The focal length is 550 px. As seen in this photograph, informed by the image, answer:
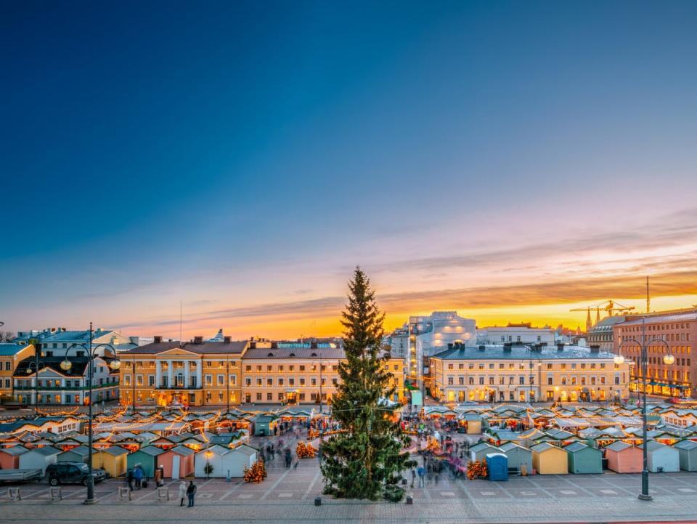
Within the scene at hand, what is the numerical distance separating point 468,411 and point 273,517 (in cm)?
3597

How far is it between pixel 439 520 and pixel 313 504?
769 centimetres

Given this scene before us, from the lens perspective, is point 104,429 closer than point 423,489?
No

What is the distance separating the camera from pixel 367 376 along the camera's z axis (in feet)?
103

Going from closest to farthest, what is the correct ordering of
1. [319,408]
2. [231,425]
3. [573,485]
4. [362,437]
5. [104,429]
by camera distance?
[362,437], [573,485], [104,429], [231,425], [319,408]

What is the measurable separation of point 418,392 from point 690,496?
134ft

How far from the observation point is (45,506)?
1247 inches

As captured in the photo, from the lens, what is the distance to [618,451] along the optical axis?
1548 inches

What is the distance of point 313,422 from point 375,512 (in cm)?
3331

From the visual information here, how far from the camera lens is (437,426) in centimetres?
6181

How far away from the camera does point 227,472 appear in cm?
3866

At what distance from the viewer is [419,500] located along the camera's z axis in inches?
1278

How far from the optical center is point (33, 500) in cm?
3306

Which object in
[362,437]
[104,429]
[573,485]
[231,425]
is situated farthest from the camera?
[231,425]

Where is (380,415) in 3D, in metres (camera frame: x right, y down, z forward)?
(1.78, 8.63, 30.97)

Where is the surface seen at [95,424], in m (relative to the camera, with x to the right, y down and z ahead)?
(-23.81, 15.23, 51.72)

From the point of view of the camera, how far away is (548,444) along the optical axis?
131 ft

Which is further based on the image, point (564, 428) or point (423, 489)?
point (564, 428)

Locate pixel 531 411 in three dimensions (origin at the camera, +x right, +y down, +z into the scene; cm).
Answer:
(2017, 1652, 6072)

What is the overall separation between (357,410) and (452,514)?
7.38 meters

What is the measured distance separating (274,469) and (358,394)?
15.1 meters

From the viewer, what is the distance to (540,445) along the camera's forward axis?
4009cm
